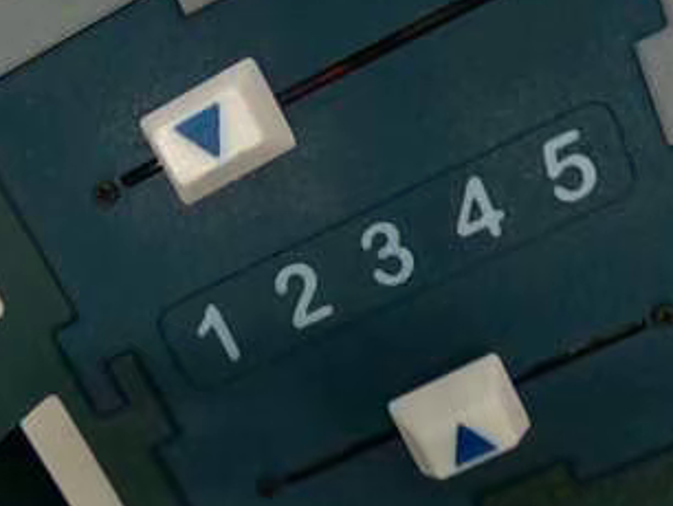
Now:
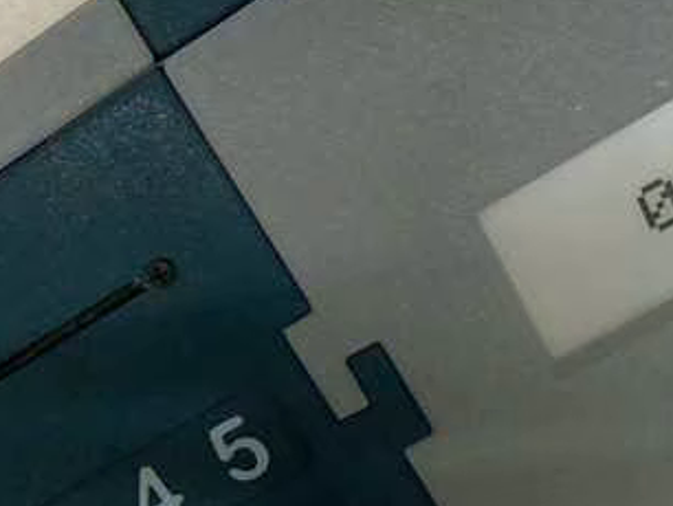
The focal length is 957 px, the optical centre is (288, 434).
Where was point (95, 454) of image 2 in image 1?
[429, 159]
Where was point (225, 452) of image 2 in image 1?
[555, 168]
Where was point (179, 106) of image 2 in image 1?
out of view
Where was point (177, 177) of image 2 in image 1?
out of view
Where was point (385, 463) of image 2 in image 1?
out of view
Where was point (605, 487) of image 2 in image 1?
out of view
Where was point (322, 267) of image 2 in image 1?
out of view
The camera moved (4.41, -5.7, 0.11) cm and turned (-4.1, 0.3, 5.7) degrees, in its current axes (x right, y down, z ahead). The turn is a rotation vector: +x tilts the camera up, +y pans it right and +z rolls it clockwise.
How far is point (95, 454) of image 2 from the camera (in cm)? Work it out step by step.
In image 1: (429, 159)
Lens distortion: small
With the camera's turn undone = (429, 159) rotated by (4.1, -0.3, -5.7) degrees = (395, 71)
Disparity in y = 71 - 454 = -383 px
Pixels from centre = 71 - 434 = -363 px
Depth = (focal length * move down - pixels from centre * move ahead) / disparity = (957 * (-5.7) - (-363) * 0.11) / (-383) = (-5454.9 - (-39.93)) / (-383) = -5414.97 / (-383) = 14.1 cm
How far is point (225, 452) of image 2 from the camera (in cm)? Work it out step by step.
In image 1: (555, 168)
Lens distortion: small
With the camera's turn undone = (555, 168) rotated by (4.1, -0.3, -5.7) degrees = (524, 67)
Disparity in y = 67 - 452 = -385 px
Pixels from centre = 67 - 434 = -367 px
Depth = (focal length * move down - pixels from centre * move ahead) / disparity = (957 * (-5.7) - (-367) * 0.11) / (-385) = (-5454.9 - (-40.37)) / (-385) = -5414.53 / (-385) = 14.1 cm
